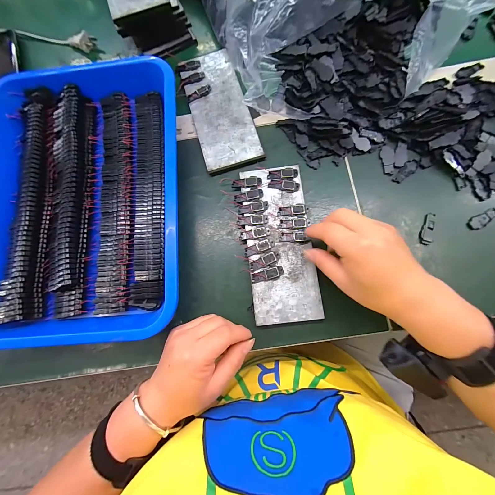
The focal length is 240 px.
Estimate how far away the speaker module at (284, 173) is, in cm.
31.2
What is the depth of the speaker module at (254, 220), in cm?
29.8
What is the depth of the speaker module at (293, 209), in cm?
30.0
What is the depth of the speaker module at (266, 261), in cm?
28.7
